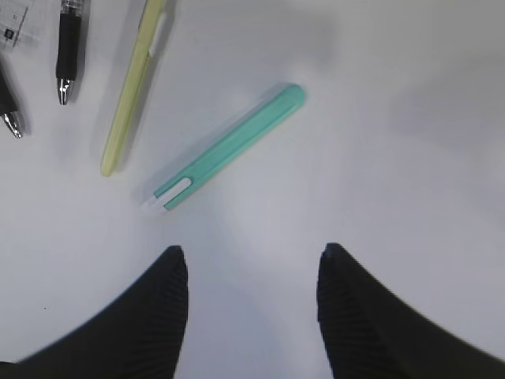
(1) Is the teal knife seen at (228, 145) less than 9 cm from where the fingers end?
Solution: no
